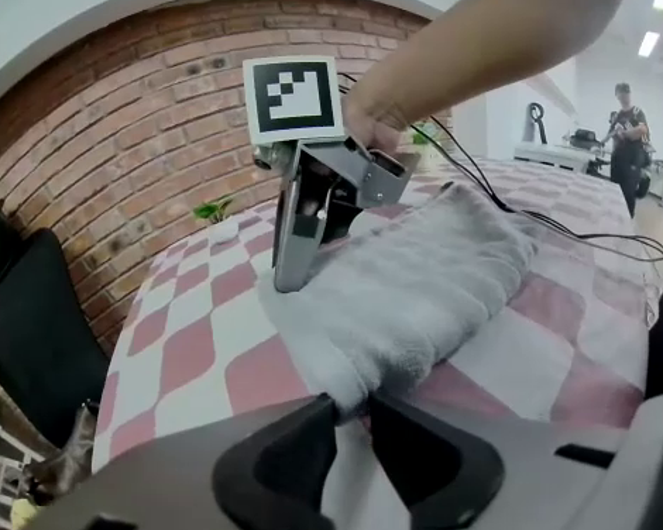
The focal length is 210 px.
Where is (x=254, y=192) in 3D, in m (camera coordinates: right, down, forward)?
(-0.244, -0.232, 0.649)

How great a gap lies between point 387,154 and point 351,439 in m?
0.23

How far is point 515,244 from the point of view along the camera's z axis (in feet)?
0.53

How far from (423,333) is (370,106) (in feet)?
0.64

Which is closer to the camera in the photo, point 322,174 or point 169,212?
point 322,174

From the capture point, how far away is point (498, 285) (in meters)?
0.14

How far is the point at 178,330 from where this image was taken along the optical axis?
8.50 inches

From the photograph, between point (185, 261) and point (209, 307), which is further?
point (185, 261)

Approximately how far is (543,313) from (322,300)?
180 mm

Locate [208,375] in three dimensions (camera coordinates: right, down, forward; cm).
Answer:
(-10.7, 9.1, 15.4)

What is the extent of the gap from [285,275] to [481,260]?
178 mm

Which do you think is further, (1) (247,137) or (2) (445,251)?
(1) (247,137)

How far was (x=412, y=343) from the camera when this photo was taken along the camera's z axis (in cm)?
12.2

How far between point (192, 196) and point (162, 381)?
0.56m

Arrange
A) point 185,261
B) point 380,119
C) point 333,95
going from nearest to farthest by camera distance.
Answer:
point 333,95
point 380,119
point 185,261

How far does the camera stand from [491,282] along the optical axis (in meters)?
0.14

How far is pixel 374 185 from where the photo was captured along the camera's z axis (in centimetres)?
18.9

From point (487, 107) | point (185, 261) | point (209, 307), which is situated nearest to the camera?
point (209, 307)

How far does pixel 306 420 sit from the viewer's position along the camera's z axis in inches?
2.79

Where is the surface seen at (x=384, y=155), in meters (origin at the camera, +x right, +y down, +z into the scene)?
(0.049, -0.105, 0.189)

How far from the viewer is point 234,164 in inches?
23.21

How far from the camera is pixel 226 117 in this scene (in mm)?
528

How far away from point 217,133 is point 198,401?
667 mm
